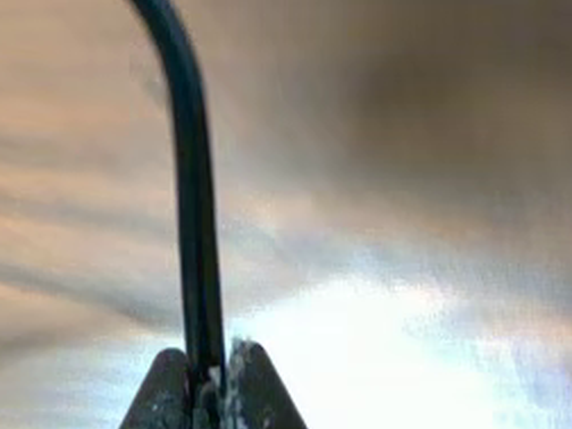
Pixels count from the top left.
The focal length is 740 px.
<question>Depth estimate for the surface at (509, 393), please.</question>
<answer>163mm</answer>
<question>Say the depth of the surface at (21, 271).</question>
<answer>185mm</answer>
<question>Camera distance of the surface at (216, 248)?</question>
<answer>173mm</answer>
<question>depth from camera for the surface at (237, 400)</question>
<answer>81mm</answer>
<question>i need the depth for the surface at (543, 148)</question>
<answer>157mm</answer>
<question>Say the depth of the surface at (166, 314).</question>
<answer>178mm</answer>
